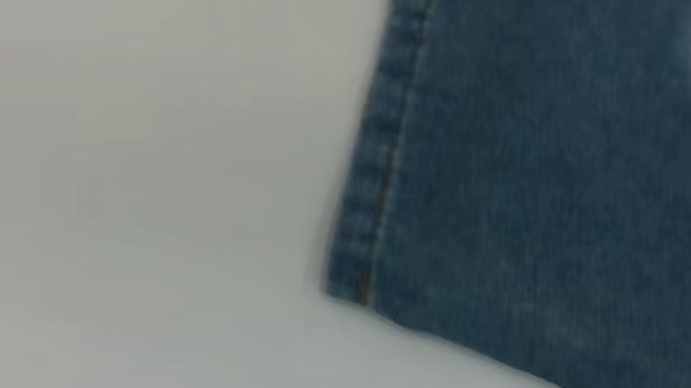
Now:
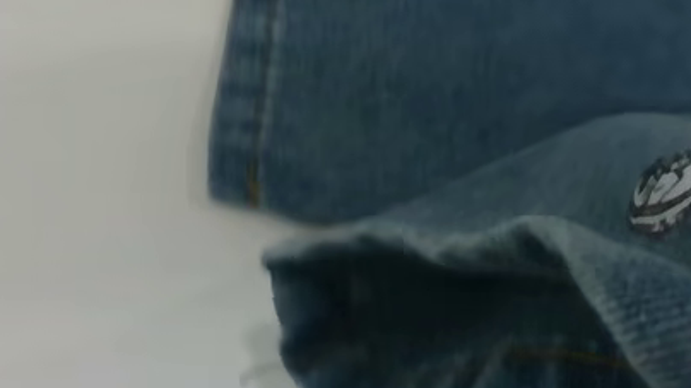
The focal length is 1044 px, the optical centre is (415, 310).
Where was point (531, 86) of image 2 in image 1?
[606, 235]
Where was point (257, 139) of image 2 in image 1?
[372, 249]
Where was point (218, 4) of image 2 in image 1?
[350, 131]
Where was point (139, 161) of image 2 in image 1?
[271, 254]
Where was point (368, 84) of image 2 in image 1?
[470, 215]
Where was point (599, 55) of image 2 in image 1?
[664, 217]
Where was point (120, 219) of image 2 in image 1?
[250, 302]
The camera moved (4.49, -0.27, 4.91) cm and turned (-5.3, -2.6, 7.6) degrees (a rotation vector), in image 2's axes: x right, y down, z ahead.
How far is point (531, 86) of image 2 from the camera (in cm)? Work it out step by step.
Same point in image 1: (606, 235)
Lens distortion: small
Without the rotation = (606, 235) rotated by (5.3, 2.6, -7.6) degrees = (640, 108)
Parallax in x = 640 - 531 = 109 px
Pixels from centre = 640 - 415 = 225 px
Depth = (focal length × move right - pixels from centre × move ahead) / parallax = (1044 × 4.49 - 225 × 4.91) / 109 = (4687.56 - 1104.75) / 109 = 3582.81 / 109 = 32.9 cm
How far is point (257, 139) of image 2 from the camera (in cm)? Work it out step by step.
Same point in image 1: (372, 249)
Lens distortion: small
Without the rotation = (372, 249) rotated by (5.3, 2.6, -7.6) degrees = (405, 155)
Parallax in x = 405 - 257 = 148 px
Pixels from centre = 405 - 415 = -10 px
Depth = (focal length × move right - pixels from centre × move ahead) / parallax = (1044 × 4.49 - (-10) × 4.91) / 148 = (4687.56 - (-49.1)) / 148 = 4736.66 / 148 = 32.0 cm
